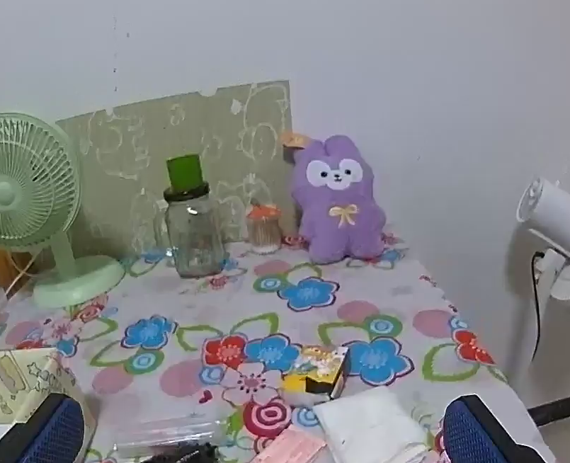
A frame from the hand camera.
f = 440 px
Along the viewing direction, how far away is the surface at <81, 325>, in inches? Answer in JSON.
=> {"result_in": 22.5}
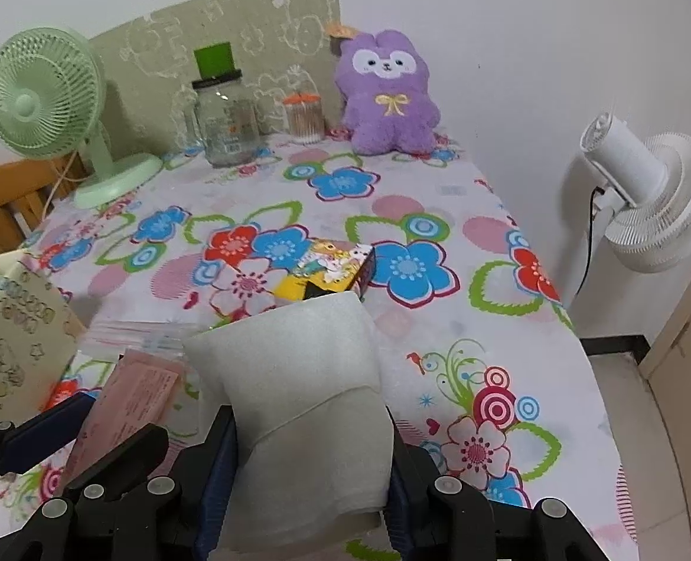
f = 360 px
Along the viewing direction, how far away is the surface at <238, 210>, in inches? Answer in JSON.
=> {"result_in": 15.3}
